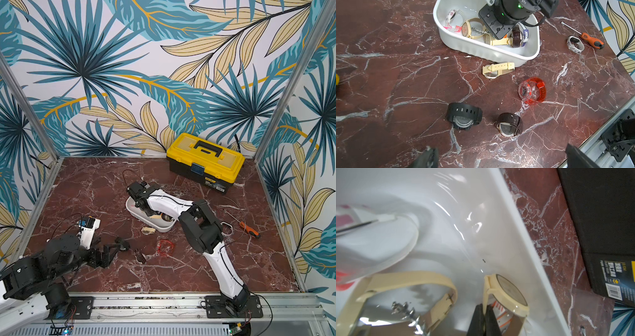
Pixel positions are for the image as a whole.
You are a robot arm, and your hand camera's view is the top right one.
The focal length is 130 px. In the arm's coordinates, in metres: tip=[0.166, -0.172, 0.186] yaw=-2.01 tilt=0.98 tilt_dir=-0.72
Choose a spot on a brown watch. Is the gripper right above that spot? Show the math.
Brown watch: at (509, 124)
Where the gripper would land: (463, 148)
Offset right in the image ≈ 0.078 m
Offset up in the image ≈ 0.040 m
Image right, in the arm's axes = (cos(yaw), sin(yaw)) = (cos(-2.01), sin(-2.01)) = (-0.425, -0.905)
Image up, in the arm's axes = (-sin(yaw), cos(yaw)) = (0.905, -0.425)
Move = offset right × image right + offset up × image up = 0.078 × (-0.425, -0.905) + 0.040 × (0.905, -0.425) = (0.003, -0.088) m
New position = tip + move = (0.166, -0.172) + (0.003, -0.088) = (0.169, -0.260) m
Distance to move = √(0.003² + (-0.088)²) = 0.088 m
Lined up (within 0.02 m)? 0.088 ≥ 0.02, so no
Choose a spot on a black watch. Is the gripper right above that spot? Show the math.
Black watch: at (463, 115)
Where the gripper would land: (463, 148)
Offset right in the image ≈ -0.015 m
Offset up in the image ≈ 0.043 m
Image right, in the arm's axes = (cos(yaw), sin(yaw)) = (cos(-2.01), sin(-2.01)) = (-0.425, -0.905)
Image up, in the arm's axes = (-sin(yaw), cos(yaw)) = (0.905, -0.425)
Move = offset right × image right + offset up × image up = -0.015 × (-0.425, -0.905) + 0.043 × (0.905, -0.425) = (0.045, -0.005) m
New position = tip + move = (0.166, -0.172) + (0.045, -0.005) = (0.211, -0.177) m
Distance to move = √(0.045² + (-0.005)²) = 0.045 m
Lined up (within 0.02 m)? 0.045 ≥ 0.02, so no
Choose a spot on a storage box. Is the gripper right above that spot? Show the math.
Storage box: at (476, 49)
Where the gripper would land: (463, 148)
Offset right in the image ≈ 0.000 m
Offset up in the image ≈ 0.182 m
Image right, in the arm's axes = (cos(yaw), sin(yaw)) = (cos(-2.01), sin(-2.01)) = (-0.425, -0.905)
Image up, in the arm's axes = (-sin(yaw), cos(yaw)) = (0.905, -0.425)
Move = offset right × image right + offset up × image up = 0.000 × (-0.425, -0.905) + 0.182 × (0.905, -0.425) = (0.165, -0.077) m
New position = tip + move = (0.166, -0.172) + (0.165, -0.077) = (0.331, -0.249) m
Distance to move = √(0.165² + (-0.077)²) = 0.182 m
Lined up (within 0.02 m)? 0.182 ≥ 0.02, so no
